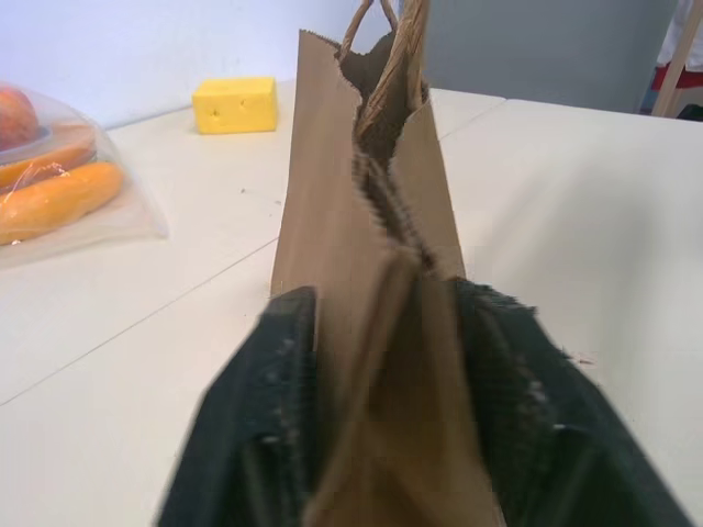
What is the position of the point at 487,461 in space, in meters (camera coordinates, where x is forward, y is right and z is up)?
(0.071, 0.022, -0.032)

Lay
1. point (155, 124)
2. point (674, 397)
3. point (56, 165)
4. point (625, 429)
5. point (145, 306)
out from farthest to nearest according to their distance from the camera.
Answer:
point (155, 124)
point (56, 165)
point (145, 306)
point (674, 397)
point (625, 429)

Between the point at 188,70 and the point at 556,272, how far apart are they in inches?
23.06

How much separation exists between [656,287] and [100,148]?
473 mm

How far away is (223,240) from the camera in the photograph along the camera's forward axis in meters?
0.330

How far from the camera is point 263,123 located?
0.540 meters

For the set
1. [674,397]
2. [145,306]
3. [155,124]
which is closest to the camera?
[674,397]

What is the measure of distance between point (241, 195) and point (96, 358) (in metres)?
0.201

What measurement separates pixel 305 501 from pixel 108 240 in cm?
32.9

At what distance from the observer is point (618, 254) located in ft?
0.990

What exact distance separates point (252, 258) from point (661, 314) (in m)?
0.261

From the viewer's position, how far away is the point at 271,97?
0.528 metres

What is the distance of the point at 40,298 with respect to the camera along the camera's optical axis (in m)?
0.278

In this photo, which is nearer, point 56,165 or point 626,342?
point 626,342

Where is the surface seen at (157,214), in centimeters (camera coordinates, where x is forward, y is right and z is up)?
(36.6, -16.5, 4.4)

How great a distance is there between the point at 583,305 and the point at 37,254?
0.376 m

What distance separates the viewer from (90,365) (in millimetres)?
229

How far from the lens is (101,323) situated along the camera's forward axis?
0.256 m

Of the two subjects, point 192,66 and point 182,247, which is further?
point 192,66

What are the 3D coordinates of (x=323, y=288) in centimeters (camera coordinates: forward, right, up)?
(8.8, -0.6, -0.4)

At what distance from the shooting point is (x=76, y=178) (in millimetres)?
349

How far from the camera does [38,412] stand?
0.673ft

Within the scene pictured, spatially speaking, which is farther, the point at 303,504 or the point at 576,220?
the point at 576,220
